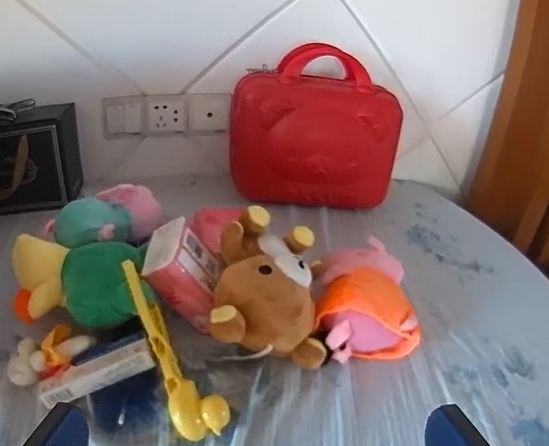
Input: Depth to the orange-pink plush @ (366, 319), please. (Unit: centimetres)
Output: 43.0 centimeters.
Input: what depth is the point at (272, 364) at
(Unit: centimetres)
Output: 44.4 centimeters.
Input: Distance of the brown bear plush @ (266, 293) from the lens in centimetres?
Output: 40.8 centimeters.
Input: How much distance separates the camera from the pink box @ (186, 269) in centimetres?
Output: 42.7 centimeters.
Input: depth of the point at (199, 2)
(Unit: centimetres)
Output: 66.2 centimeters.
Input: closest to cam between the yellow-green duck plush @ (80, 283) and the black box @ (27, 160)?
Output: The yellow-green duck plush.
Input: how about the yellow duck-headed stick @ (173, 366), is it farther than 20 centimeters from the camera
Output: Yes.
